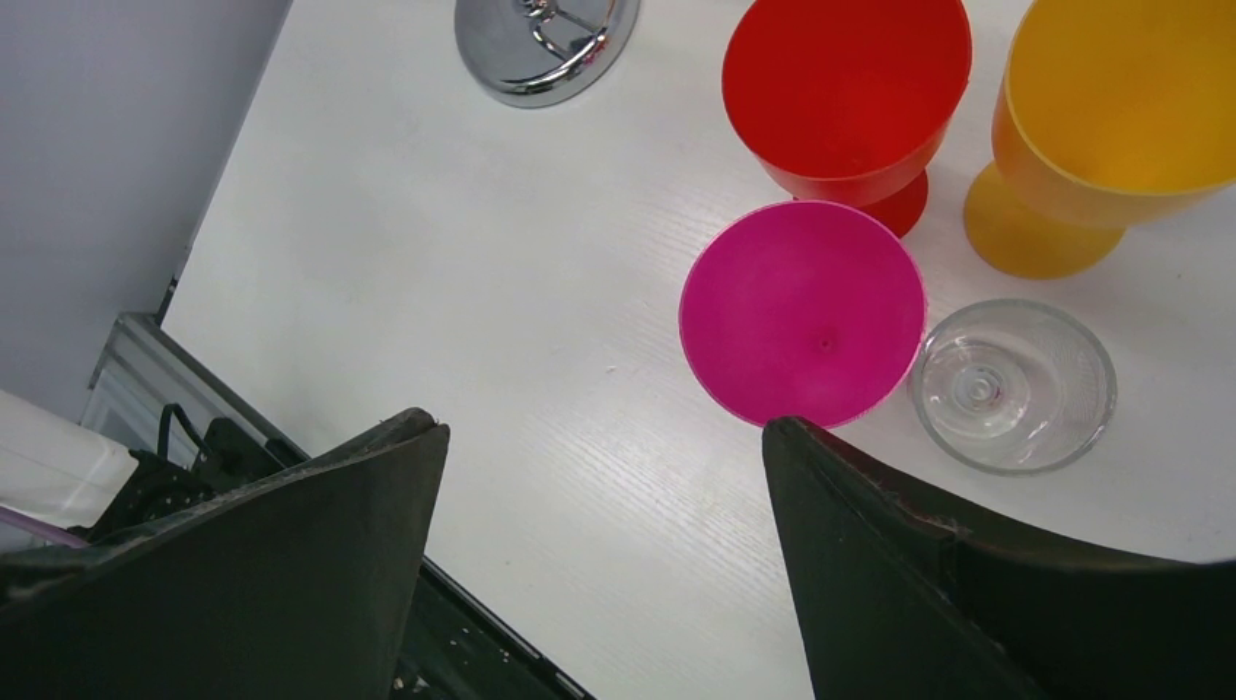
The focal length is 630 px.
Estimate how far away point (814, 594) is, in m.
0.114
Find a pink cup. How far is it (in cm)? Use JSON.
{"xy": [805, 295], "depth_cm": 29.3}
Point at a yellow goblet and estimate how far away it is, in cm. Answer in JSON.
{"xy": [1114, 130], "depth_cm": 25.6}
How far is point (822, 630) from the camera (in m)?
0.109
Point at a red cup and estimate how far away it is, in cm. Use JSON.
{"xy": [847, 69], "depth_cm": 26.6}
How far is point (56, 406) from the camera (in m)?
0.638
